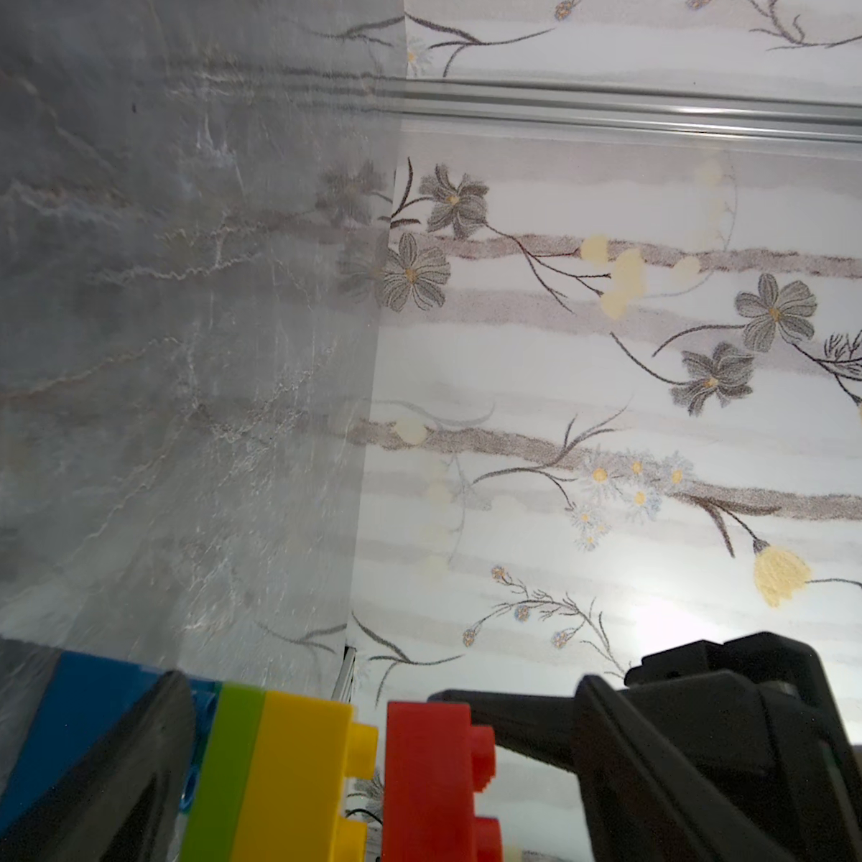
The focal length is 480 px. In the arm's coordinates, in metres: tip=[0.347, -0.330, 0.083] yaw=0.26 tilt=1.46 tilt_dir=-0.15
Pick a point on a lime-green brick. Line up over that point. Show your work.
Lime-green brick: pixel (212, 806)
Spot straight below the gripper: (291, 687)
Offset right in the image ≈ -0.019 m
Offset up in the image ≈ -0.007 m
Image right, in the arm's axes = (cos(yaw), sin(yaw)) = (cos(0.26), sin(0.26)) = (0.966, 0.257)
Image up, in the arm's axes = (-sin(yaw), cos(yaw)) = (-0.257, 0.966)
Move = offset right × image right + offset up × image up = -0.019 × (0.966, 0.257) + (-0.007) × (-0.257, 0.966) = (-0.017, -0.012) m
Goal = tip + move = (0.347, -0.330) + (-0.017, -0.012) = (0.330, -0.342) m
Length of the move = √((-0.017)² + (-0.012)²) = 0.021 m
Already lined up (within 0.02 m)? 0.021 ≥ 0.02, so no
